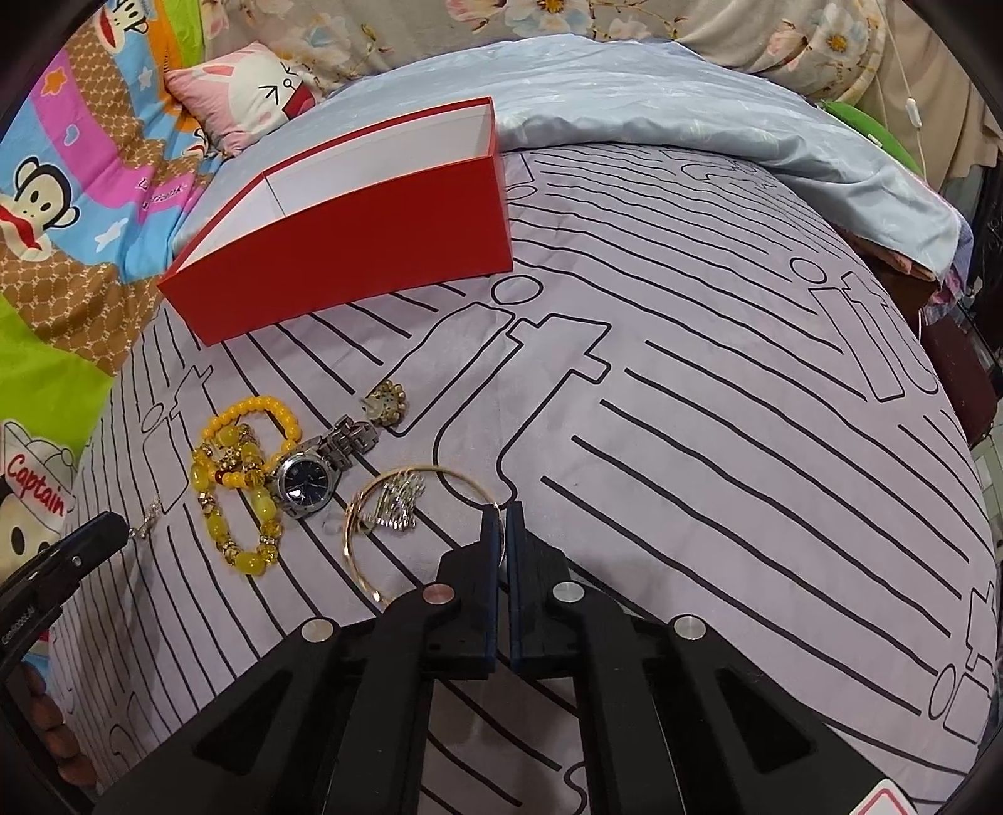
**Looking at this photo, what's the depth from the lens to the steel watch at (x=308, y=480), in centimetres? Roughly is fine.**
14cm

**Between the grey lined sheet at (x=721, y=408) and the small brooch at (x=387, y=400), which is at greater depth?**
The small brooch

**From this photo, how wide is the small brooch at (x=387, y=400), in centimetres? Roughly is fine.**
2cm

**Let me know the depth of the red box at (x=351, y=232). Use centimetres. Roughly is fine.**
17cm

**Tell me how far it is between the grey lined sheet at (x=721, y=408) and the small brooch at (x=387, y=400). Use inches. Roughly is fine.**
5in

